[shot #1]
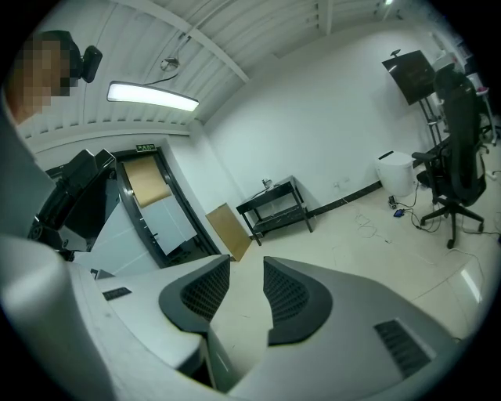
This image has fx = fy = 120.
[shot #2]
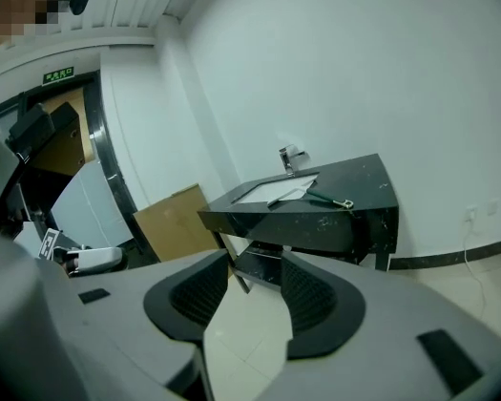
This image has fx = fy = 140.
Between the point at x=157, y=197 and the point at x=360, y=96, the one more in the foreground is the point at x=360, y=96.
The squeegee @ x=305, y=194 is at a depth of 0.5 m.
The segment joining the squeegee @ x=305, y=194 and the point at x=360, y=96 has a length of 0.5 m.
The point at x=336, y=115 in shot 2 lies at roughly 0.6 m from the camera.
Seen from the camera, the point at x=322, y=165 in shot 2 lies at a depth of 0.7 m.
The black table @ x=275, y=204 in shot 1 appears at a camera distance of 2.1 m.
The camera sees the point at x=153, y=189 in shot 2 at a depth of 1.1 m.
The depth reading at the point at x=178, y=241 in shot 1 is 1.6 m.
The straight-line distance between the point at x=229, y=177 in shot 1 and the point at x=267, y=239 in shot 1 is 1.3 m.
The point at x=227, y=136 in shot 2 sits 1.1 m from the camera.
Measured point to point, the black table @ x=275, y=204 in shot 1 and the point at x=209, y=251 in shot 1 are 1.5 m apart.
